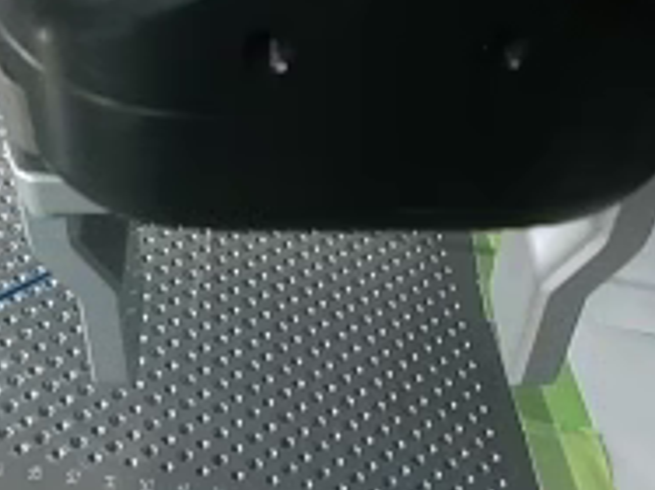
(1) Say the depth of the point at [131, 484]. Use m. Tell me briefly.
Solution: 0.562 meters, roughly.
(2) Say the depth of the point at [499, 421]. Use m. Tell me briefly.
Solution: 0.683 meters, roughly.
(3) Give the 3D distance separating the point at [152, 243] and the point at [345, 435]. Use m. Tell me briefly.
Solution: That's roughly 0.201 meters.
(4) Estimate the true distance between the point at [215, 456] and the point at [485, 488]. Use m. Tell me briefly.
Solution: It's about 0.163 meters.
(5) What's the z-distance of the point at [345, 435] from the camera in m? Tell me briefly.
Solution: 0.637 meters.
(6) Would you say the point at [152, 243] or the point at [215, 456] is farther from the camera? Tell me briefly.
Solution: It would be the point at [152, 243].
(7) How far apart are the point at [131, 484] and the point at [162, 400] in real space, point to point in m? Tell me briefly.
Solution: About 0.068 meters apart.
